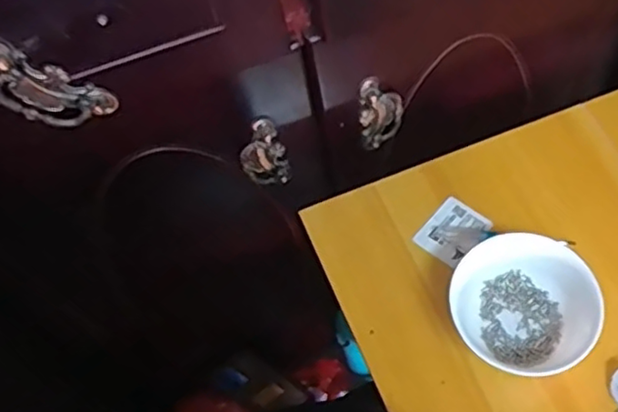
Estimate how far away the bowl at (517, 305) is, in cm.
50.9
